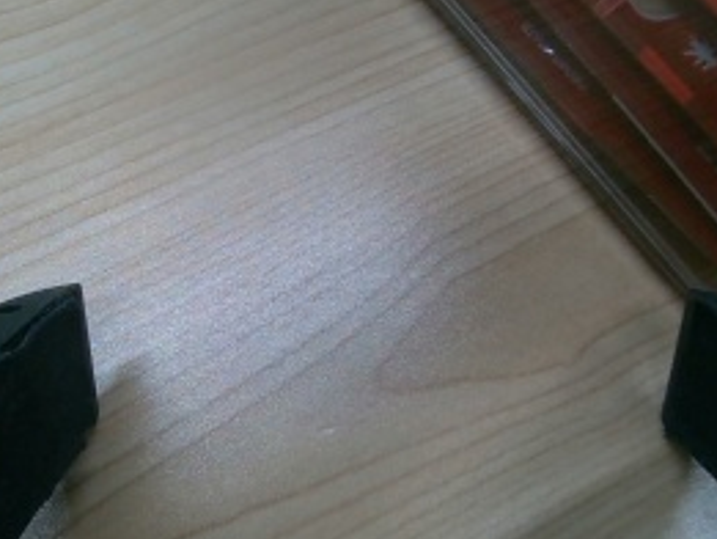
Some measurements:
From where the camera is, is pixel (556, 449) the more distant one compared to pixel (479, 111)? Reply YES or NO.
NO
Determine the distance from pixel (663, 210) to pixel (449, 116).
0.05 m
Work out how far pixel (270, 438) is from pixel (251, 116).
0.08 m
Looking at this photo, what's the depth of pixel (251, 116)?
0.15 m
